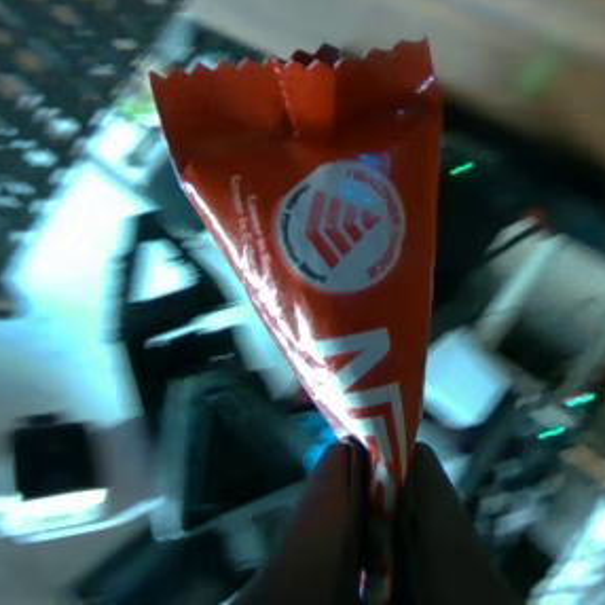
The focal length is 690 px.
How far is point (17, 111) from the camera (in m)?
0.358
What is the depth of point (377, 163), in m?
0.074
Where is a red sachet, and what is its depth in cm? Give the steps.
Location: (305, 136)
Edge pixels: (288, 62), (390, 518)
Span in pixels = sqrt((390 - 288)**2 + (518 - 62)**2) = 467 px
True span ~ 5.2 cm
Depth = focal length * true span / span in pixels = 690 * 5.2 / 467 = 7.7 cm
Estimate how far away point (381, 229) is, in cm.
7.5
